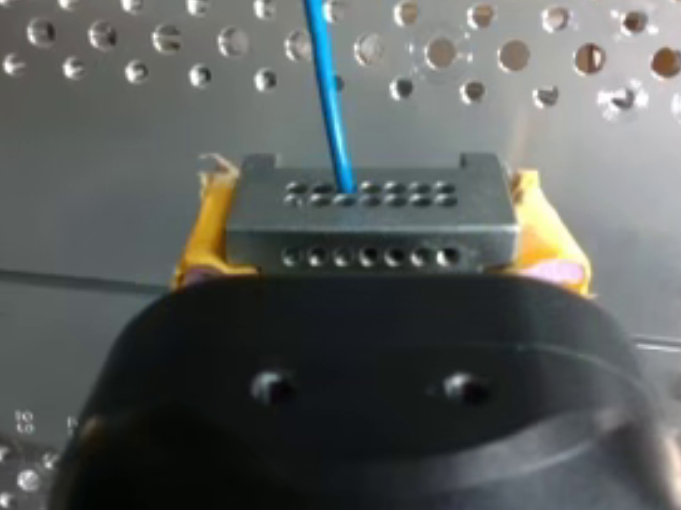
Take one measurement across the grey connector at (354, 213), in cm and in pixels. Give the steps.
Real size ≈ 4.3 cm
Endpoints: (229, 213), (513, 213)
Apparent size = 513 - 229 = 284 px
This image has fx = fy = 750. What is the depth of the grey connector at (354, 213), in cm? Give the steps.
Distance = focal length · real size / apparent size = 750 · 4.3 / 284 = 11.4 cm
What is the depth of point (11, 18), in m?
0.228
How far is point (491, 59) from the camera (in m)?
0.208
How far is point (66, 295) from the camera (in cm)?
25.4
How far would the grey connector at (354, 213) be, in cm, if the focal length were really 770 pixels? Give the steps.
Distance = focal length · real size / apparent size = 770 · 4.3 / 284 = 11.7 cm
